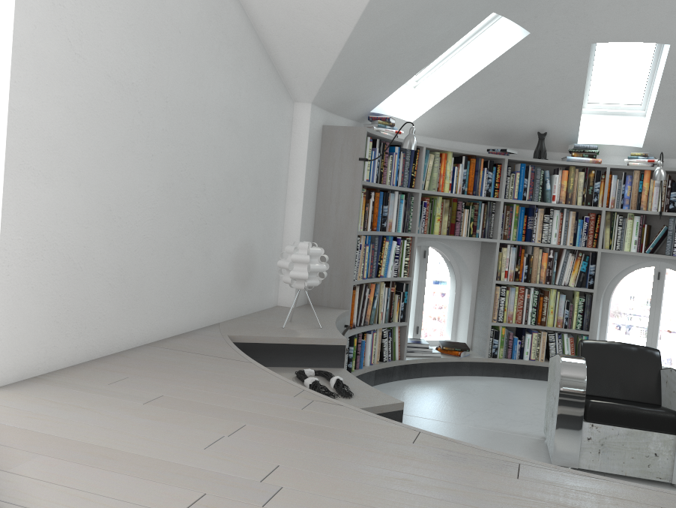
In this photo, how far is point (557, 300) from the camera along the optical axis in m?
6.22

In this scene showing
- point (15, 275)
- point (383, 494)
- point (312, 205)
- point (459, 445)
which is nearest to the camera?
point (383, 494)

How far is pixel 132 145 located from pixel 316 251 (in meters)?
1.38

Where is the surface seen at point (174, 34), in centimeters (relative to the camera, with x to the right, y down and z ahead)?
(-80, -107, 323)

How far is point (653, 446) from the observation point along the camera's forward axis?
3.86 metres

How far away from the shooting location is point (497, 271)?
6.15 meters

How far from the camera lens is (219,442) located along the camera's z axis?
2073 millimetres

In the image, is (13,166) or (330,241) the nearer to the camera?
(13,166)

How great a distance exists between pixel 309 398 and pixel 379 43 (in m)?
2.55

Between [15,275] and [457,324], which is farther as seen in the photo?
[457,324]

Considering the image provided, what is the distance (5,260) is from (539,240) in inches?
194

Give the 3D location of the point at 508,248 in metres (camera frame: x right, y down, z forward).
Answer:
(1.59, -0.05, 6.19)

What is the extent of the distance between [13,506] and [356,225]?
3585mm

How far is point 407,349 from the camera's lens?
6.04 meters

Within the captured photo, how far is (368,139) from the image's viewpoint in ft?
16.5

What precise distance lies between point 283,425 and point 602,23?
13.9 feet

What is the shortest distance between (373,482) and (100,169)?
1767mm

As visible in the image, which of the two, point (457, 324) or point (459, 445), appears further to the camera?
point (457, 324)

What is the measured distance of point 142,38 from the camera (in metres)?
2.99

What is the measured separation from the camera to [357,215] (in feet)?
16.2

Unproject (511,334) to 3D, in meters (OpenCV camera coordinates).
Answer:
(1.63, 0.75, 6.22)

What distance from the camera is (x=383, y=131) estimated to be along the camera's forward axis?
212 inches

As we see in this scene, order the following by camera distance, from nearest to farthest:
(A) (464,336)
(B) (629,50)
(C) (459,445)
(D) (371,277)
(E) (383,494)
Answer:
1. (E) (383,494)
2. (C) (459,445)
3. (D) (371,277)
4. (A) (464,336)
5. (B) (629,50)
